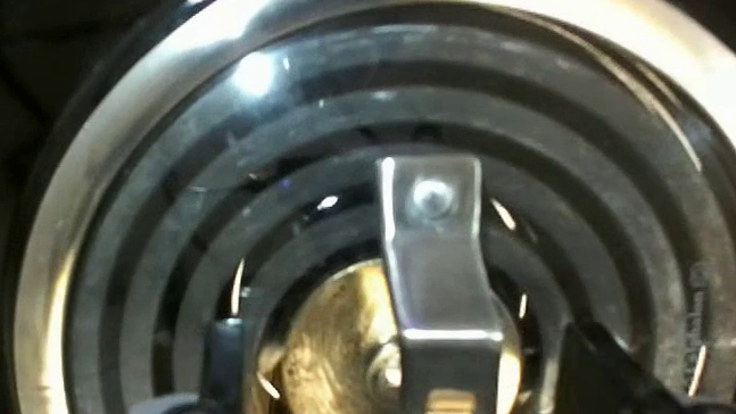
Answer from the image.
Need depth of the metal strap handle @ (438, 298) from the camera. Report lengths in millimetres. Approx. 154 millimetres
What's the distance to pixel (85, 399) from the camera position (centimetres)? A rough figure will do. Approx. 18 centimetres
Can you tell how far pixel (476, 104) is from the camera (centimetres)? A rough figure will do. Approx. 18 centimetres
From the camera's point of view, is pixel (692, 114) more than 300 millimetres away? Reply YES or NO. NO
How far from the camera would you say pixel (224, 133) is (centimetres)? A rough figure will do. Approx. 17 centimetres
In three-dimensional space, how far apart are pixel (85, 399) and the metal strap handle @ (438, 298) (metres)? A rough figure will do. Approx. 0.09 metres
